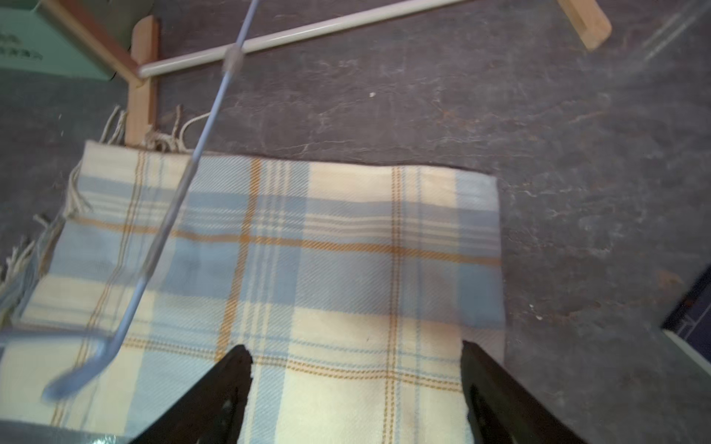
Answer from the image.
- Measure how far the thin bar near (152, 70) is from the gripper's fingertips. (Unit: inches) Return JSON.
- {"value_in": 17}
